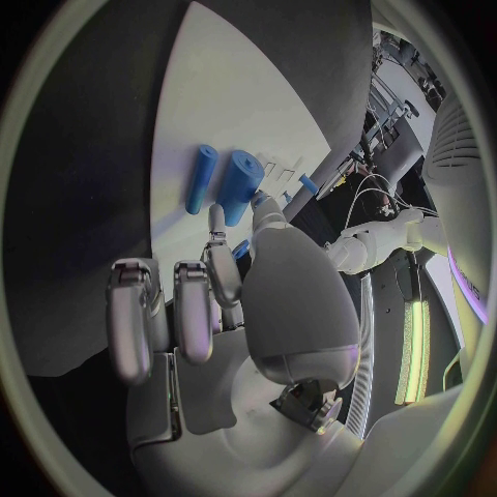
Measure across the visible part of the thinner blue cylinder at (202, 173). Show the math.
Real size ≈ 4.8 cm
Edges: (193, 215), (209, 146)
Apparent size = sqrt((209 - 193)^2 + (215 - 146)^2) = 71 px
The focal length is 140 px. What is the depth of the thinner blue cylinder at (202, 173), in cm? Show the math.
Depth = focal length * real size / apparent size = 140 * 4.8 / 71 = 9.5 cm
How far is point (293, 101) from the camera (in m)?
0.101
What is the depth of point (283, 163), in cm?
16.3
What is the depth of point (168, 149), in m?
0.072
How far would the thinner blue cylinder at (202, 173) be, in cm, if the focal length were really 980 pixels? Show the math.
Depth = focal length * real size / apparent size = 980 * 4.8 / 71 = 66.3 cm
